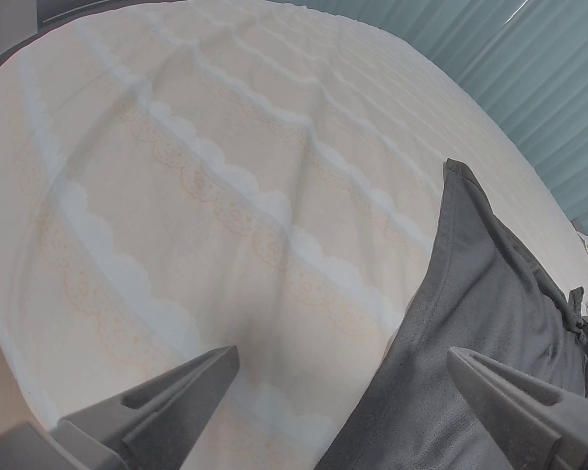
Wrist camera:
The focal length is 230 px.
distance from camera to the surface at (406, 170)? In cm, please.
That's 19.7 cm.

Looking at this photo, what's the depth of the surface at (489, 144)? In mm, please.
The depth is 430 mm.

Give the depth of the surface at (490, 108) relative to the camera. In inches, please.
Depth: 37.0 in.

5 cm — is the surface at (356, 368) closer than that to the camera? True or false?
False

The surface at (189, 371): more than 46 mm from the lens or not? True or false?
True

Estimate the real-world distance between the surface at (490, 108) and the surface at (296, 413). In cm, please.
I get 167.9 cm.

